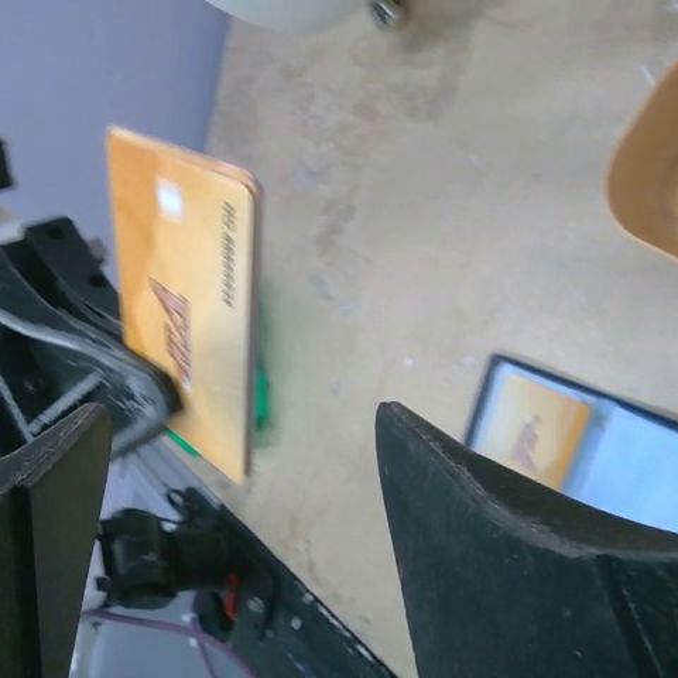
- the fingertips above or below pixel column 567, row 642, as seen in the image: above
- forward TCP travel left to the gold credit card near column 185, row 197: 3.3cm
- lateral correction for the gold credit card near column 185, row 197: left
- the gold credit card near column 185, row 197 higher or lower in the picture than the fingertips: higher
